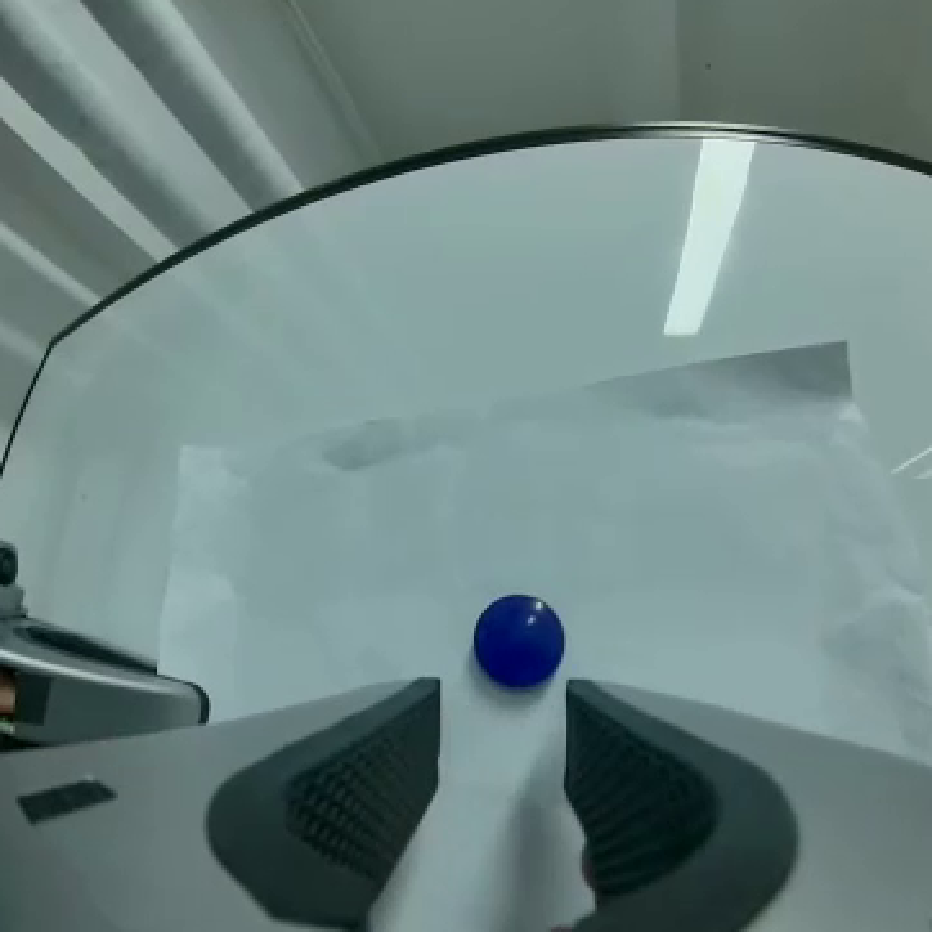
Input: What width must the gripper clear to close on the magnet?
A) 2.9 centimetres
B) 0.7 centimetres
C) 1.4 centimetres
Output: A
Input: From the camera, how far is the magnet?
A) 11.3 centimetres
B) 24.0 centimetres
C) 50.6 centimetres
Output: A
